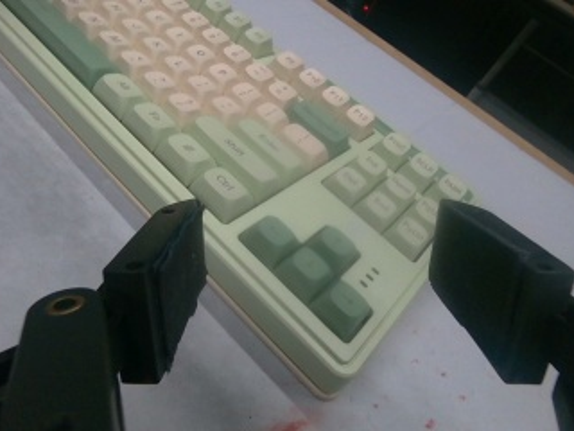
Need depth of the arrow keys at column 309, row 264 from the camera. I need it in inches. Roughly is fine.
~6 inches

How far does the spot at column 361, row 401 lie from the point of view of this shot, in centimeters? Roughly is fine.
~15 centimeters

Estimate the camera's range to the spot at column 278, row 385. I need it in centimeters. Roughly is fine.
~14 centimeters

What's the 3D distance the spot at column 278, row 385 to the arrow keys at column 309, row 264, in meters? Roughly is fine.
~0.05 meters

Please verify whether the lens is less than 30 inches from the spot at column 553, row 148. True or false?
False

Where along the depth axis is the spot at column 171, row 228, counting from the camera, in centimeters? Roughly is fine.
~8 centimeters

